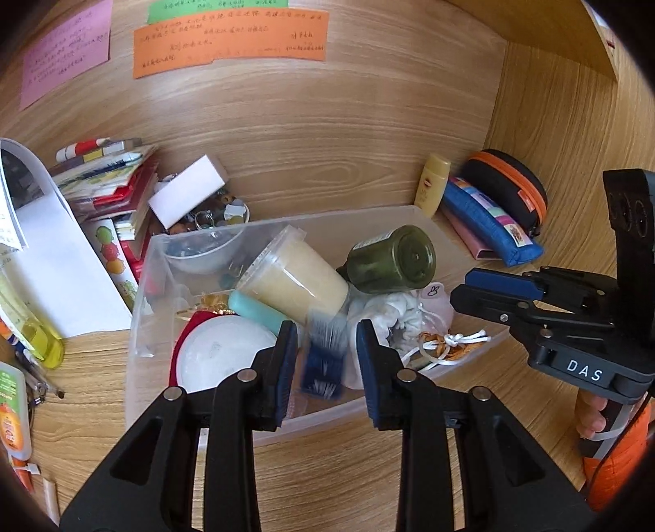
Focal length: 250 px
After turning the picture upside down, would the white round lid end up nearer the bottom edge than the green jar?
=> no
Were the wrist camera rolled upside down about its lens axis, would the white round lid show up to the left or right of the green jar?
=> right
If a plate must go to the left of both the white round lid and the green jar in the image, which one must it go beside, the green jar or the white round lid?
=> the white round lid
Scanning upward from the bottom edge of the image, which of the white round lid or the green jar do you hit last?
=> the green jar
